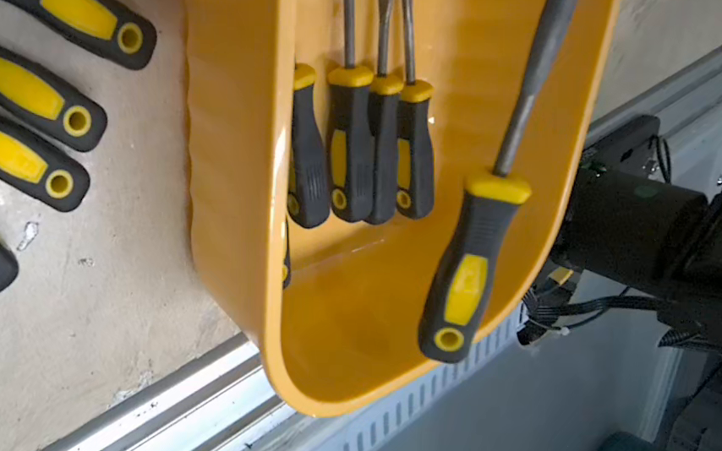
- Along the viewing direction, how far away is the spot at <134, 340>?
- 20.7 cm
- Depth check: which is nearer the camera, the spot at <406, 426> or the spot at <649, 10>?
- the spot at <406, 426>
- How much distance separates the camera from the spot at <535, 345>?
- 46.4 cm
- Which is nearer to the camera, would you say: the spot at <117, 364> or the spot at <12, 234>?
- the spot at <12, 234>
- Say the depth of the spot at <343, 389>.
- 20.7 cm
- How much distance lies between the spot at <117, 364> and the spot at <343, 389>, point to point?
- 8.6 cm
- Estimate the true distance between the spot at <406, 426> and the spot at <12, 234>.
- 27.2 cm
